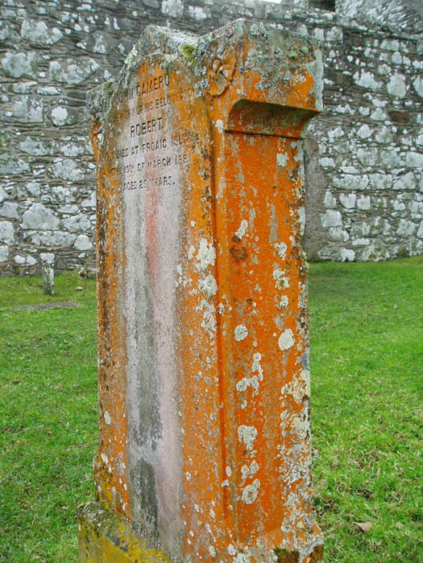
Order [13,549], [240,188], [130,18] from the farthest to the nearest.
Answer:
[130,18]
[13,549]
[240,188]

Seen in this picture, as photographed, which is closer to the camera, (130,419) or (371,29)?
(130,419)

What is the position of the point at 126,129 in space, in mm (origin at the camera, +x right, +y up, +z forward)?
(-364, 658, 2584)

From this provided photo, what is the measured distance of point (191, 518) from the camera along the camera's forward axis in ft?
7.38

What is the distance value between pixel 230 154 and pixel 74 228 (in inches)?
303

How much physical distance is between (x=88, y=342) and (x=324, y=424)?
2929 millimetres

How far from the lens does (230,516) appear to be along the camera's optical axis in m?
2.02

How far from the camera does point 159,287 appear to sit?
2.37 m

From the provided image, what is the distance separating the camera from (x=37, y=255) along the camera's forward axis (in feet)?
29.6

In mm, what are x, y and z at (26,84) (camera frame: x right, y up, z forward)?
(-2733, 2918, 8883)

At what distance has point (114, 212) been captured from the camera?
2711mm

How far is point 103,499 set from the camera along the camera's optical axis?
2.93 metres

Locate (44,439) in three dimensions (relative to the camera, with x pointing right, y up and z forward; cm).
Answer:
(-117, -111, 422)

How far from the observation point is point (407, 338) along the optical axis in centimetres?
627

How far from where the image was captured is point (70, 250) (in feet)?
30.5

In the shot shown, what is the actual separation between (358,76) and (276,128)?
10192 mm

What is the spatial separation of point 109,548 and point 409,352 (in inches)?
155

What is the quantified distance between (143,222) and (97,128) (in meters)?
0.68

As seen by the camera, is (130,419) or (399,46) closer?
(130,419)

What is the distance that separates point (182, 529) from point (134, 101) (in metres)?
1.74

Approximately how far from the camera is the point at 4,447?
4094 millimetres

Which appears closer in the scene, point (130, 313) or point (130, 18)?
point (130, 313)

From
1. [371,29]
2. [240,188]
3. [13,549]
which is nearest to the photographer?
[240,188]
